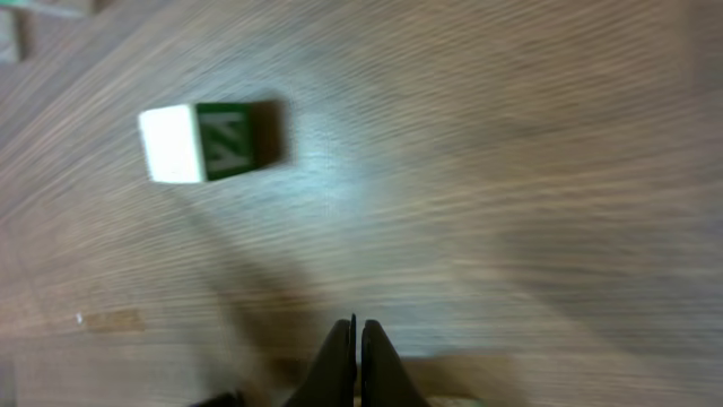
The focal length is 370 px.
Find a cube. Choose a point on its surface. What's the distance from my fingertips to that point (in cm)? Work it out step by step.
Where the fingertips would meet: pixel (357, 337), depth ≈ 9.5 cm
Cube: pixel (197, 135), depth ≈ 13.6 cm
Ahead = object depth − fingertip depth = 13.6 − 9.5 = 4.1 cm
Right of the fingertips ≈ -6.0 cm
Down from the fingertips ≈ -6.0 cm
Straight-line distance = √(ahead² + right² + down²) = √(4.1² + (-6.0)² + (-6.0)²) = 9.4 cm
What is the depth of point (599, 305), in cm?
11.3
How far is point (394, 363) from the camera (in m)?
0.069
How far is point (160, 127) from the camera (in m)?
0.142
